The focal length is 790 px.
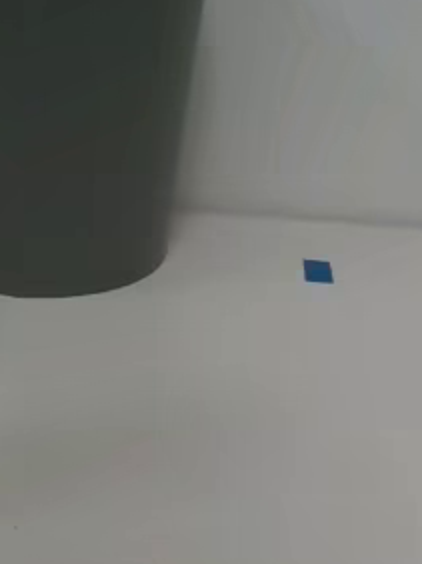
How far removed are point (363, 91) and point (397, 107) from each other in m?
0.029

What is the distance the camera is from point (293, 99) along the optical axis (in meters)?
0.596

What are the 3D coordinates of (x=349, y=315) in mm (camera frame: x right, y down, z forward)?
(84, 20, 479)

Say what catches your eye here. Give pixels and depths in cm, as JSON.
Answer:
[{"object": "gray bin", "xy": [43, 61], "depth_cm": 40.2}]

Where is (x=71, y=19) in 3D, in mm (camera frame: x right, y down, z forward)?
(-69, -130, 394)

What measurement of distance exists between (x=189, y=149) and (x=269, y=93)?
75 millimetres

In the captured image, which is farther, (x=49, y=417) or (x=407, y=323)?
(x=407, y=323)

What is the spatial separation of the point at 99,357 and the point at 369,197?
30.6cm

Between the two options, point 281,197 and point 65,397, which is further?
point 281,197

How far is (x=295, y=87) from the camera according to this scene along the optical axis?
0.592 metres

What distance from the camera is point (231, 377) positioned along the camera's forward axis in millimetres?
399

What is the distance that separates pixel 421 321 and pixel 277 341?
10.0 centimetres

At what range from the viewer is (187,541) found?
0.288 m

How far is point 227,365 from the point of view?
410mm

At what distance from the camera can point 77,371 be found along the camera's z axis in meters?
0.394

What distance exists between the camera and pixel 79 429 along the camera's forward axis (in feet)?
1.142

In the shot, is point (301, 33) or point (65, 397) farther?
point (301, 33)

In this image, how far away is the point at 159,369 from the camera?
1.319 ft
